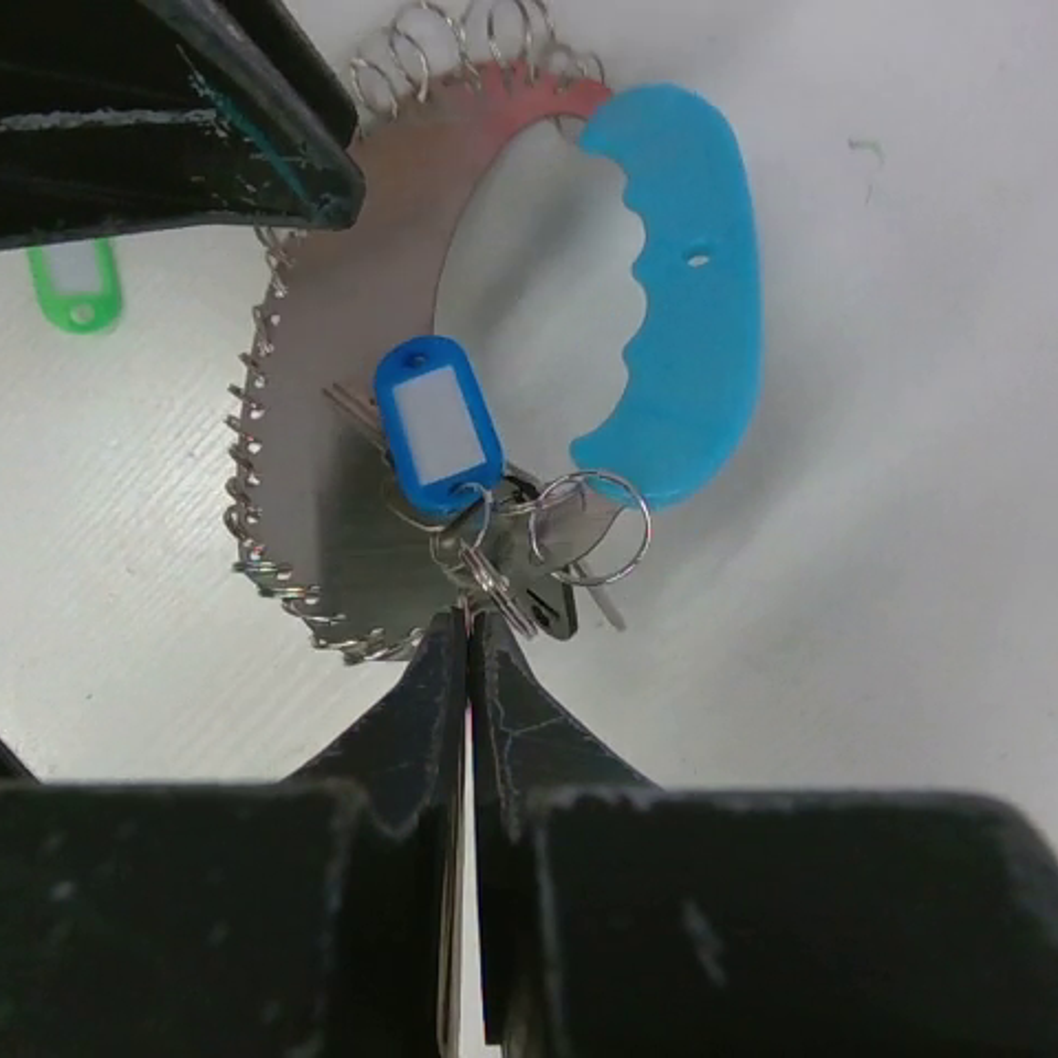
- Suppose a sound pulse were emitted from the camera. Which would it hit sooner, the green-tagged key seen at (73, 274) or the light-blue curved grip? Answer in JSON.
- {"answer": "the light-blue curved grip"}
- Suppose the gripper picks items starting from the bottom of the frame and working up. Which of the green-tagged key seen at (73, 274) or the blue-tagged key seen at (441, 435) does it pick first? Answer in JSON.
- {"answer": "the blue-tagged key"}
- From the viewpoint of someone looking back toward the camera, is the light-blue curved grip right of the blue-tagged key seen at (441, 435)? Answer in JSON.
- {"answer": "no"}
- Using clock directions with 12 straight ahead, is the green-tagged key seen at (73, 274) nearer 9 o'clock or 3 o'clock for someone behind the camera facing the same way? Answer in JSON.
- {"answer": "9 o'clock"}
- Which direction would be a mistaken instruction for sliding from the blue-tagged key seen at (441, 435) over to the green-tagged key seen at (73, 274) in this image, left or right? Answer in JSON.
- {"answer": "right"}
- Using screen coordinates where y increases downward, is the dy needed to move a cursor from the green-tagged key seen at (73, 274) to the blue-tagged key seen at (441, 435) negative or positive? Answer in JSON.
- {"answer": "positive"}
